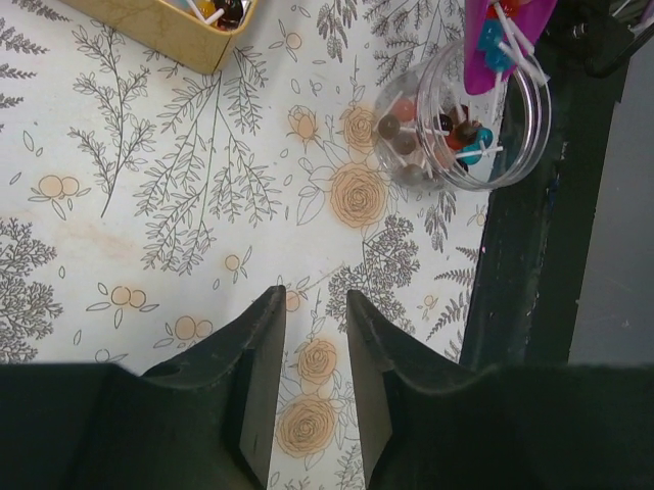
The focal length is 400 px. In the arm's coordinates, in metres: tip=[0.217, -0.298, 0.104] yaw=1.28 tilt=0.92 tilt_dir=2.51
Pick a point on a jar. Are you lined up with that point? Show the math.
Jar: pixel (465, 127)
Spot straight below the gripper: (254, 276)
Error right in the picture ≈ 0.127 m
Error up in the picture ≈ 0.093 m
Picture right, in the arm's axes = (cos(yaw), sin(yaw)) = (cos(1.28), sin(1.28)) = (0.287, 0.958)
Picture up, in the arm's axes = (-sin(yaw), cos(yaw)) = (-0.958, 0.287)
Move = error right × picture right + error up × picture up = 0.127 × (0.287, 0.958) + 0.093 × (-0.958, 0.287) = (-0.053, 0.148) m
New position = tip + move = (0.217, -0.298) + (-0.053, 0.148) = (0.164, -0.150) m
Length of the move = √((-0.053)² + 0.148²) = 0.157 m
Lined up (within 0.02 m)? 0.157 ≥ 0.02, so no
